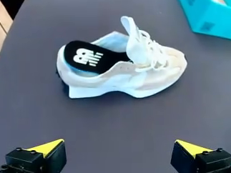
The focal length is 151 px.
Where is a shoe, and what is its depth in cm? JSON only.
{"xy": [121, 64], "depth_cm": 24.9}
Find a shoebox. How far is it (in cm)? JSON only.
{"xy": [214, 8], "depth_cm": 32.3}
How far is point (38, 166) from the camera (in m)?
0.063
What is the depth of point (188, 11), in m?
0.437
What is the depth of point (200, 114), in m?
0.336
